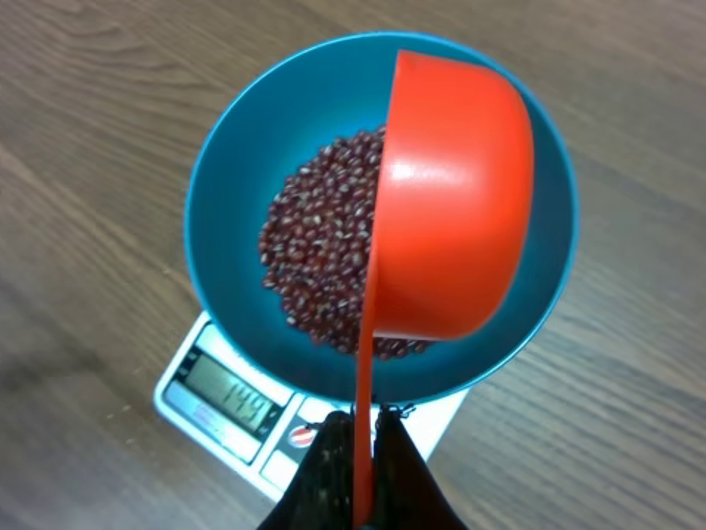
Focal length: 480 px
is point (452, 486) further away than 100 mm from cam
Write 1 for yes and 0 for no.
1
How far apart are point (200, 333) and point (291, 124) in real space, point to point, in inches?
Approximately 5.2 in
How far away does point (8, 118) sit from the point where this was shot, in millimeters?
Approximately 363 mm
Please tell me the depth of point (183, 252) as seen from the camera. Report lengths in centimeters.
Approximately 31.9 cm
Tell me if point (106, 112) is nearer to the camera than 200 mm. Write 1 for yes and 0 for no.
0
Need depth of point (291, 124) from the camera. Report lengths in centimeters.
Approximately 24.9 cm
